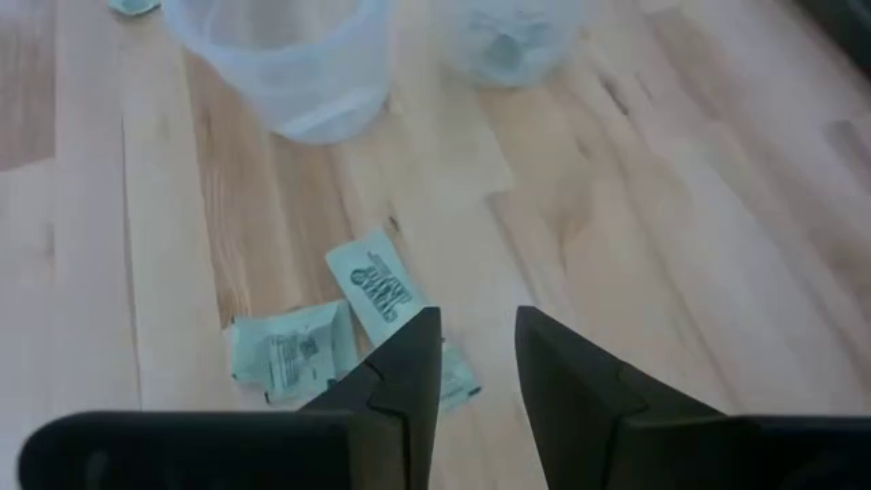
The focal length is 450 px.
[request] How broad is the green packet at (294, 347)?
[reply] 0.042 m
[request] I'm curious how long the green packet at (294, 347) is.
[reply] 0.061 m
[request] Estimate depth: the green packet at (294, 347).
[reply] 0.214 m
